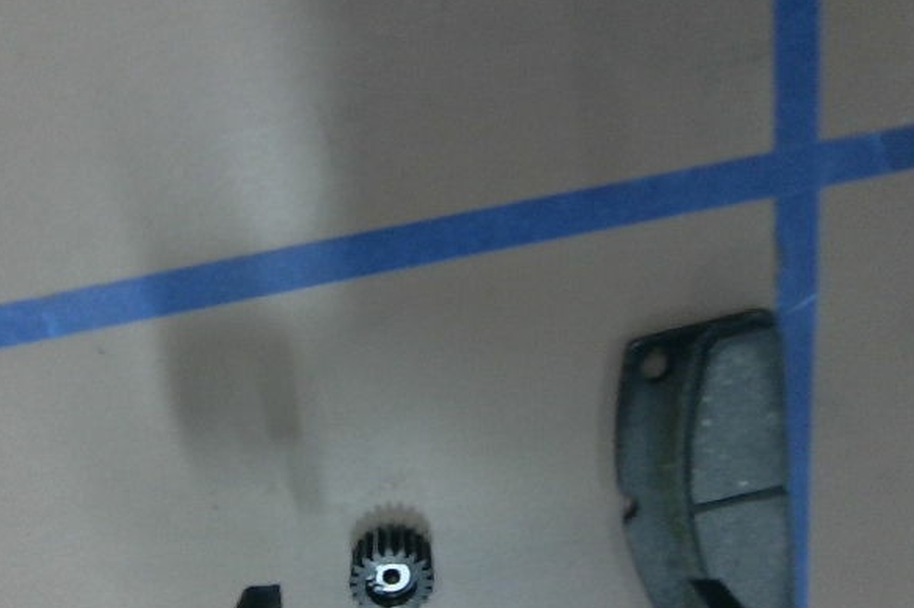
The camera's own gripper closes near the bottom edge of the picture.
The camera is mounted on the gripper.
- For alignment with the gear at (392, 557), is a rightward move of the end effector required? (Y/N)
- N.
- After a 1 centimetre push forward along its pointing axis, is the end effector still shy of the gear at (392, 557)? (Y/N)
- Y.
